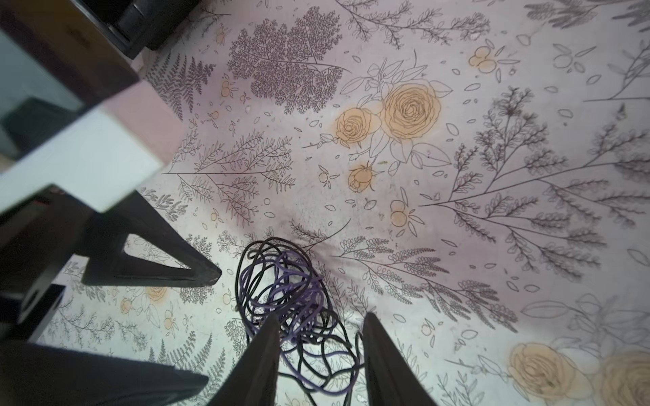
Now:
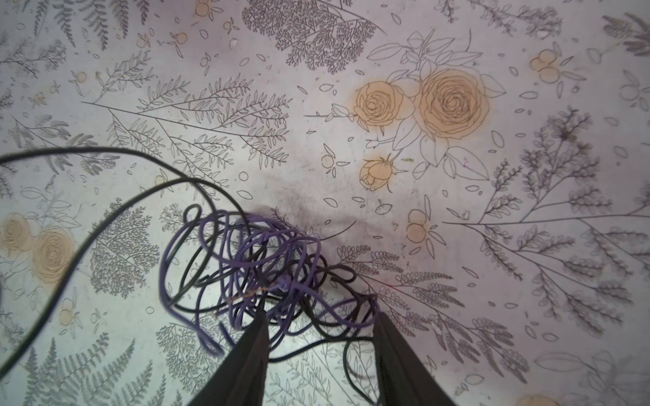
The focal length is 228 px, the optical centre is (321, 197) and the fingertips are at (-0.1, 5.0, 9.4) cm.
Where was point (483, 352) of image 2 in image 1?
[473, 309]
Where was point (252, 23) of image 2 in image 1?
[257, 91]
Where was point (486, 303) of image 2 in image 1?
[467, 266]
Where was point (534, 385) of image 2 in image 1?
[525, 334]
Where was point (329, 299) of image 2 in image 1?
[340, 283]
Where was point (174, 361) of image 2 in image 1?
[238, 346]
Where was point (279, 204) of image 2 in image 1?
[294, 216]
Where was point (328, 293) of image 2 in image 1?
[338, 279]
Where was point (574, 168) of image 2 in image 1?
[525, 137]
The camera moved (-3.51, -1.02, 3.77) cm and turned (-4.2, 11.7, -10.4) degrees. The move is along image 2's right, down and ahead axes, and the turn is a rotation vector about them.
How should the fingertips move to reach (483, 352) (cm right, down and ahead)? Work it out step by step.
Match in image 1: (473, 309)
Lens distortion: small
Corrected for the turn = (473, 309) rotated by (4.2, -11.7, 10.4) degrees = (392, 298)
Shift in x = 392 − 483 = -91 px
Pixels from centre = 392 − 321 = 71 px
Depth = (focal length × move right − pixels from centre × move ahead) / shift = (228 × (-3.51) − 71 × 3.77) / (-91) = (-800.28 − 267.67) / (-91) = -1067.95 / (-91) = 11.7 cm
Right of the camera ≈ 8.3 cm
Down from the camera ≈ 7.4 cm
Offset = (right, down, depth) − fingertips = (8.3, 7.4, 11.7) − (-0.1, 5.0, 9.4) = (8.4, 2.4, 2.3) cm
Between the fingers? no
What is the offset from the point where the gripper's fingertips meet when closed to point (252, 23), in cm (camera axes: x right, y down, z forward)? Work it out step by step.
Match in image 1: (257, 91)
Lens distortion: small
Corrected for the turn = (257, 91) rotated by (4.2, -11.7, 10.4) degrees = (224, 45)
Shift in x = 224 − 252 = -28 px
Pixels from centre = 224 − 321 = -97 px
Depth = (focal length × move right − pixels from centre × move ahead) / shift = (228 × (-3.51) − (-97) × 3.77) / (-28) = (-800.28 − (-365.69)) / (-28) = -434.59 / (-28) = 15.5 cm
Right of the camera ≈ -4.7 cm
Down from the camera ≈ -11.1 cm
Offset = (right, down, depth) − fingertips = (-4.7, -11.1, 15.5) − (-0.1, 5.0, 9.4) = (-4.6, -16.1, 6.1) cm
Between the fingers? no
